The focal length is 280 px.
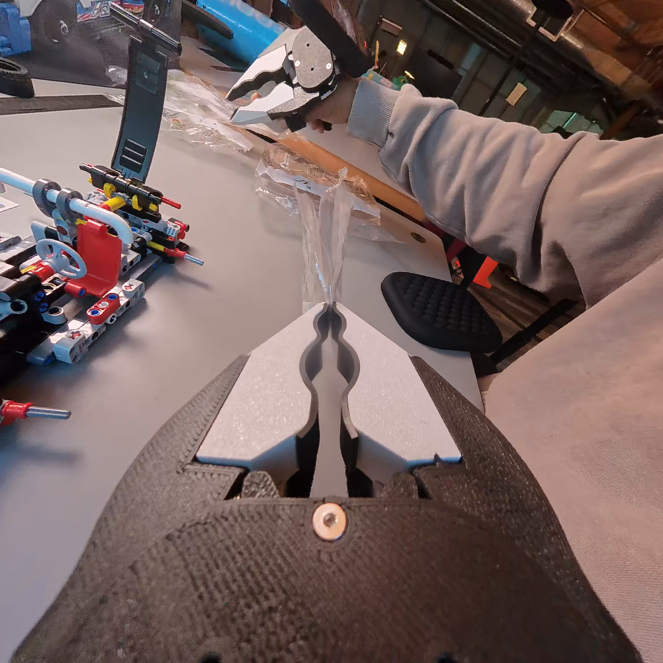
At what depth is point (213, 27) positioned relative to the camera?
711 mm

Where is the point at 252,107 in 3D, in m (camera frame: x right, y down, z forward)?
(-0.104, -0.295, 0.366)

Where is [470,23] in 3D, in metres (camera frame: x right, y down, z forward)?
(2.261, -5.007, 4.524)

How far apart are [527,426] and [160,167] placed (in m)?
0.488

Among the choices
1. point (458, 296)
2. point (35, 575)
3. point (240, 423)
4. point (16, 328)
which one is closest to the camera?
point (240, 423)

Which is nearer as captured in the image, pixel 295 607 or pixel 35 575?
pixel 295 607

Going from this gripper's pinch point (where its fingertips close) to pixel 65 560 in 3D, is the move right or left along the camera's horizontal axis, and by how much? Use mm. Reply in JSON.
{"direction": "left", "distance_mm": 112}

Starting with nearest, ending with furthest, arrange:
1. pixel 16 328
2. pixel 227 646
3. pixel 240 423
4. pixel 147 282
pixel 227 646
pixel 240 423
pixel 16 328
pixel 147 282

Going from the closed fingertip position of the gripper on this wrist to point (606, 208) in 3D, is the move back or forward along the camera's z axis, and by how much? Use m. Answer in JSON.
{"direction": "forward", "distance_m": 0.129}

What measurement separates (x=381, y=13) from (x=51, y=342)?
699.2 cm

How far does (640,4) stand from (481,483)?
7.286 meters

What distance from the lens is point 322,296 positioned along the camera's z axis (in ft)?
0.458

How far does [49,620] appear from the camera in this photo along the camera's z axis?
0.042 metres

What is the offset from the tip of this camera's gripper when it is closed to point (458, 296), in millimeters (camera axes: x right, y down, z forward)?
(187, -37, 256)

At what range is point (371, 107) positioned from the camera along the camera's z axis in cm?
37.7

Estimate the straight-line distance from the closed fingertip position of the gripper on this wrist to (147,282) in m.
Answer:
0.168

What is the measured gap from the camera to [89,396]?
158mm

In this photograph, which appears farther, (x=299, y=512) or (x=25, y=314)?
(x=25, y=314)

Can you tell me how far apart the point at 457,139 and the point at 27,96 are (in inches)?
20.54

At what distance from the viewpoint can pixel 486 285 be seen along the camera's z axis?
2.582 m

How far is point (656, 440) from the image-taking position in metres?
0.166

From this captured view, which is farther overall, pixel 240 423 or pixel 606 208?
pixel 606 208

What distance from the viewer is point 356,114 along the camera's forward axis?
38.4 cm

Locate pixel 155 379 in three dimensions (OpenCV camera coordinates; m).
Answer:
(-0.114, 0.031, 0.179)

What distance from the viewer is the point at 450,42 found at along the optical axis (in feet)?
15.573

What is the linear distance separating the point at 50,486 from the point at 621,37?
7.645 meters

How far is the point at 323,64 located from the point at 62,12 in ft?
1.098
